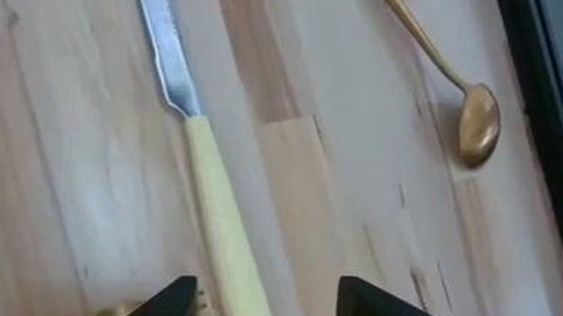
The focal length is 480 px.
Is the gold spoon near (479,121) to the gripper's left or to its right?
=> right
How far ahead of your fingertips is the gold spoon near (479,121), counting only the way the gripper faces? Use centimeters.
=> 20.0 centimeters
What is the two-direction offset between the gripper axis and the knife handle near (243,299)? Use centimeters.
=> 0.4 centimeters to the left, 5.8 centimeters down
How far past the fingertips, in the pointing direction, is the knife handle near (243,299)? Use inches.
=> 3.8 inches
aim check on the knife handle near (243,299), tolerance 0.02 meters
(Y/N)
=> N
